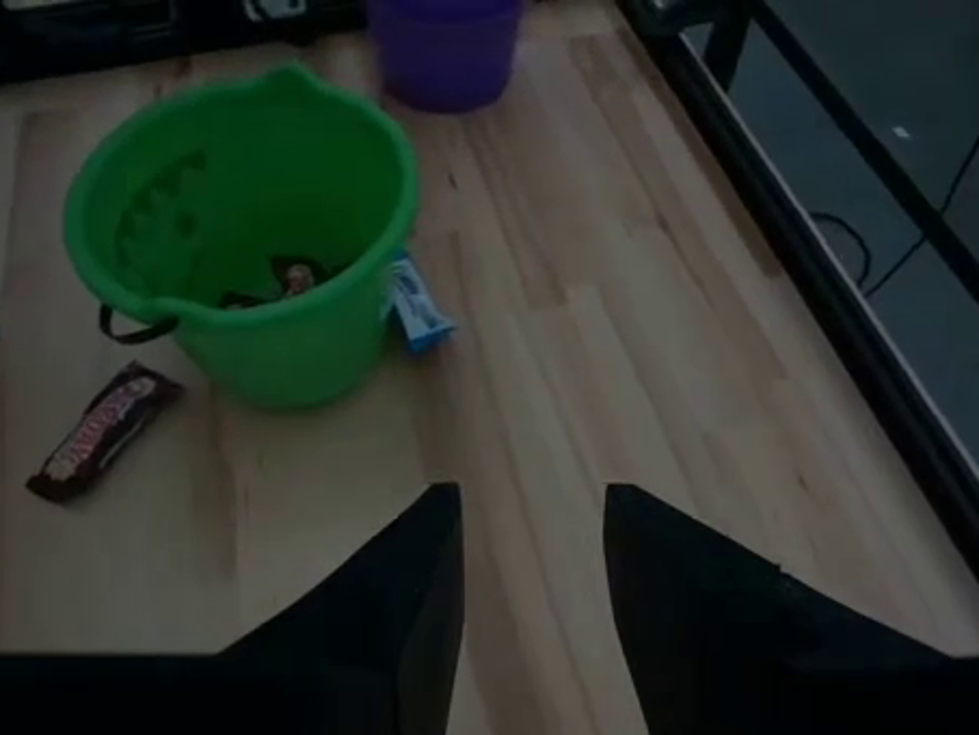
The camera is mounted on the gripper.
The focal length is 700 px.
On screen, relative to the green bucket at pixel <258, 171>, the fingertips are lower.
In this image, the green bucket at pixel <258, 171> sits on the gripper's left.
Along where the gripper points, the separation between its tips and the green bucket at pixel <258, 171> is 333mm.
